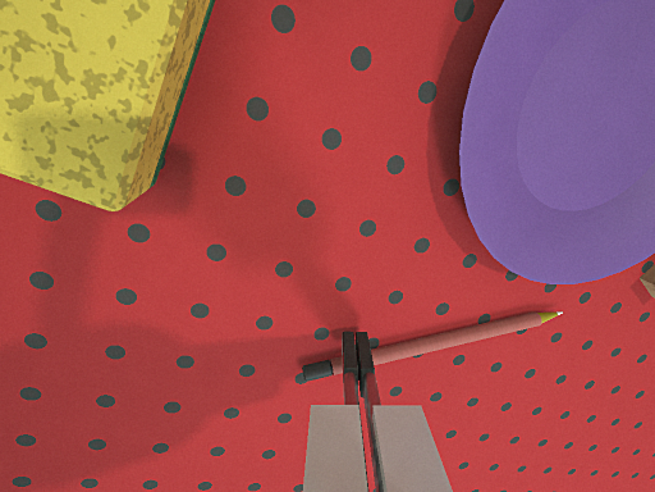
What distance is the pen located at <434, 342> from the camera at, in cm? 16.1 cm, roughly.
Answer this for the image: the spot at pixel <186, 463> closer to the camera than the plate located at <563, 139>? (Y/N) N.
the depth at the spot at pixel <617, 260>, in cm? 15.2 cm from the camera.
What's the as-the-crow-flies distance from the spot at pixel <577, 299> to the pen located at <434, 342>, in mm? Roughly 91 mm.
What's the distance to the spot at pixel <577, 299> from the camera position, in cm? That's 17.9 cm.
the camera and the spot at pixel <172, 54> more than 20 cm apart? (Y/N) N.
